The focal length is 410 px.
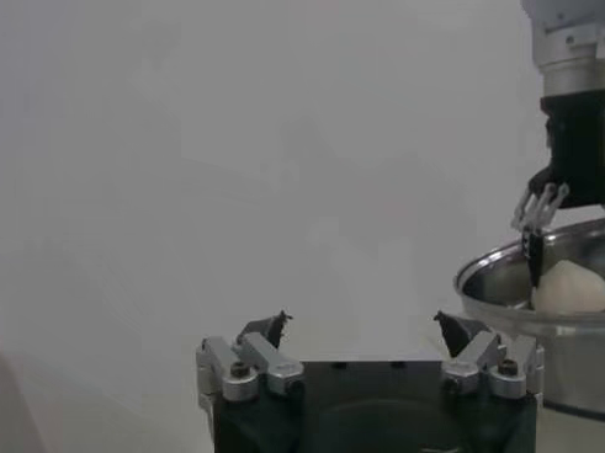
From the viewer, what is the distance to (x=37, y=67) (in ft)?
2.01

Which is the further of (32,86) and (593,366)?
(32,86)

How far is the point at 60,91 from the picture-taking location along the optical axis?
24.28 inches

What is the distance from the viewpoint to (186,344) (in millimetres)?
653

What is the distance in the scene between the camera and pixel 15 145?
623mm

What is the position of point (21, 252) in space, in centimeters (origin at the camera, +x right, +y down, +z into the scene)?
(-41.3, 3.9, 63.7)

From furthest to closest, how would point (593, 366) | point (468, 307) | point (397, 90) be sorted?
point (397, 90) → point (468, 307) → point (593, 366)

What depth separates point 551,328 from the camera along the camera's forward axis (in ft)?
0.86

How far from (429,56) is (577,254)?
35.4 cm

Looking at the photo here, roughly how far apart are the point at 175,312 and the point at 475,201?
50.0 centimetres

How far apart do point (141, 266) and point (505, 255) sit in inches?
20.31

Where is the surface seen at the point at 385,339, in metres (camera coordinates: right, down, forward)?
(0.136, 0.184, 0.651)

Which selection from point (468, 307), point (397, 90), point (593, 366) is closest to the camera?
point (593, 366)

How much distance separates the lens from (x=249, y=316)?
648 mm

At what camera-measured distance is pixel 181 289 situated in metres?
0.64

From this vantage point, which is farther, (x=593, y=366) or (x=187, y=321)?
(x=187, y=321)

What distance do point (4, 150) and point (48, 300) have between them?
0.23 m

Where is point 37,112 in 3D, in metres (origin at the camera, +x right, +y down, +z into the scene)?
(-0.380, -0.164, 0.619)

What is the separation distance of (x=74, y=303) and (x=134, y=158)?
0.784 ft

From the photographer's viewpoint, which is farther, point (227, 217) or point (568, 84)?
point (227, 217)

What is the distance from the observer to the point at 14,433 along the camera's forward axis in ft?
2.19

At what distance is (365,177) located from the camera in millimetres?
620

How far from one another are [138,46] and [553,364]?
0.65 m
